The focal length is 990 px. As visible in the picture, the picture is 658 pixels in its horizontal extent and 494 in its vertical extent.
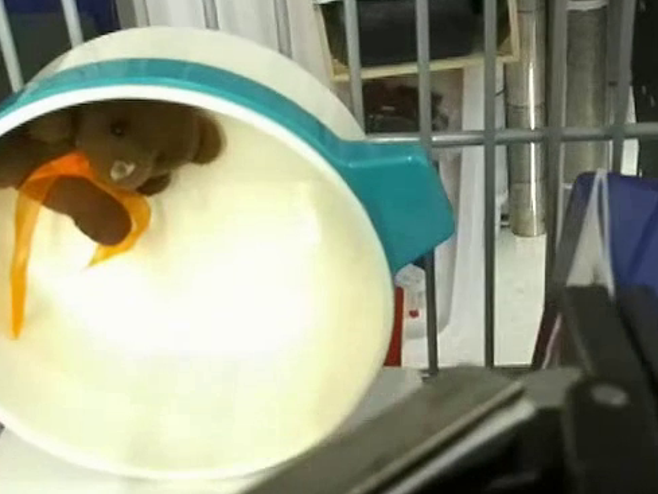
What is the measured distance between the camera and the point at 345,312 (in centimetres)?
29.1

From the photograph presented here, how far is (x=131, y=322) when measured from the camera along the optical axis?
325 millimetres

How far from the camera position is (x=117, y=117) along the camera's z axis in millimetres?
274

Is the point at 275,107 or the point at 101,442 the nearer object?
the point at 275,107

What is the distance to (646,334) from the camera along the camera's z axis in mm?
142

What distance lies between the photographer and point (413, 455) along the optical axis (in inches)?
4.37

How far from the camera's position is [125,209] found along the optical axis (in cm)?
29.9

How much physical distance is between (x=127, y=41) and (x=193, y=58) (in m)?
0.023

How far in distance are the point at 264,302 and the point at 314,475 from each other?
21.0cm

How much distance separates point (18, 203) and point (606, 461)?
0.229 metres

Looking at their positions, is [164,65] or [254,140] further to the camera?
[254,140]

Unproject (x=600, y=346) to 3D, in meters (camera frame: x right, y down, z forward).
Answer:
(0.039, 0.014, 0.137)

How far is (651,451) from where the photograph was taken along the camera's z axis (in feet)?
0.336

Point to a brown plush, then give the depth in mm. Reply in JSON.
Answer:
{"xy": [127, 152], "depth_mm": 277}

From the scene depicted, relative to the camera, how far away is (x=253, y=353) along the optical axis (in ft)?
1.049

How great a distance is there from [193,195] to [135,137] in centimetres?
3.5

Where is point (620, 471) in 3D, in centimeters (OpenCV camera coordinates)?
(3.0, 2.3, 9.9)

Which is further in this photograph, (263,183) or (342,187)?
(263,183)
